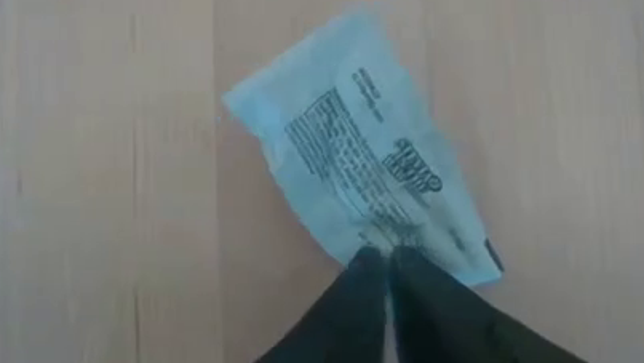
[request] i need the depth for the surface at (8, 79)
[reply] around 99mm
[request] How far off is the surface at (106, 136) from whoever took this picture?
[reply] around 98mm
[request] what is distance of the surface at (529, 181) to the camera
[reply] around 96mm
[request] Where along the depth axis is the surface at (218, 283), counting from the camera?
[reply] around 96mm
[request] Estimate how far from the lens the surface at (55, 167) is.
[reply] around 98mm
